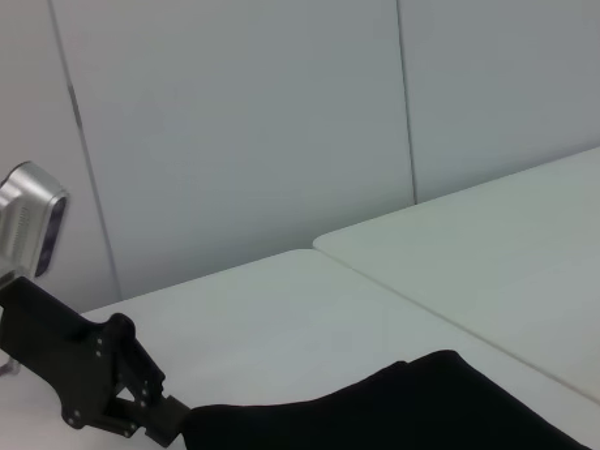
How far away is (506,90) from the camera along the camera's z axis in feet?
3.48

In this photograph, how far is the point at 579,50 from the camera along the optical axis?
1087 millimetres

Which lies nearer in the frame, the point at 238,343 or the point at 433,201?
the point at 238,343

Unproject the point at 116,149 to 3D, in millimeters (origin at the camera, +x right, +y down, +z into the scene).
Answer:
(-201, -83, 879)

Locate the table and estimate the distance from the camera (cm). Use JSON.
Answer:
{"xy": [292, 330], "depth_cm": 73.7}

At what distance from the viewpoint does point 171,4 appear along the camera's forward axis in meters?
0.85

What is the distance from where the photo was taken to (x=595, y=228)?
858mm

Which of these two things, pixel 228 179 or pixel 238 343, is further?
pixel 228 179

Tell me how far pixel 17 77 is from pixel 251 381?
402 millimetres

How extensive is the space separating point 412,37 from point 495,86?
0.15 meters

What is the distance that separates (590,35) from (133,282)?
69.9 cm

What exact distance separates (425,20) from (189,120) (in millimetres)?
322

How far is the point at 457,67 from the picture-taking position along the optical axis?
40.02 inches

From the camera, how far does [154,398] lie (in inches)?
21.81

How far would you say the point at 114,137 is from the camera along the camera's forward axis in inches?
34.40

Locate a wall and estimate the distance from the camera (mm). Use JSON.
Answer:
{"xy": [240, 64], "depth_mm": 902}

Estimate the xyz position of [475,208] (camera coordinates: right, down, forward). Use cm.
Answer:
(22.0, -2.1, 98.3)

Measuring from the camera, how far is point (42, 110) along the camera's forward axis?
2.741ft
